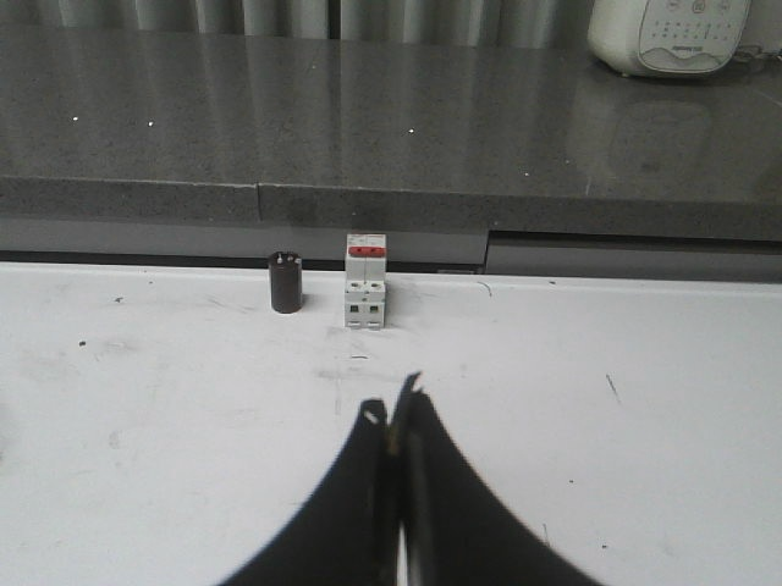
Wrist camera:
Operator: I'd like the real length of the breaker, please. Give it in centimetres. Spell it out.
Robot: eight centimetres
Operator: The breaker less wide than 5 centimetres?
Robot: yes
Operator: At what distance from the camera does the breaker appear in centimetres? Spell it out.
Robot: fifty-two centimetres
